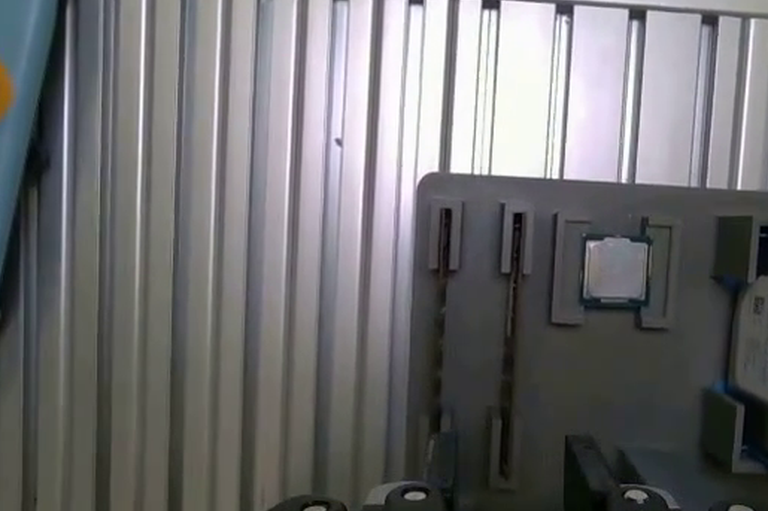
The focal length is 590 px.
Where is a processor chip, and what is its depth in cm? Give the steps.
Pixel: (613, 261)
Edges: (614, 305), (617, 237)
Size in the image = sqrt((617 - 614)**2 + (305 - 237)**2) = 68 px
True size ~ 3.5 cm
Distance = focal length * true size / size in the image = 590 * 3.5 / 68 = 30.4 cm
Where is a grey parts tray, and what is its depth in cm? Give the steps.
Pixel: (621, 374)
Edges: (412, 352), (724, 368)
Size in the image = sqrt((724 - 412)**2 + (368 - 352)**2) = 312 px
True size ~ 16.7 cm
Distance = focal length * true size / size in the image = 590 * 16.7 / 312 = 31.6 cm
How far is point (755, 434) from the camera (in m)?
0.282
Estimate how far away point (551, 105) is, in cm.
31.3
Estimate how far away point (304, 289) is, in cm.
31.9
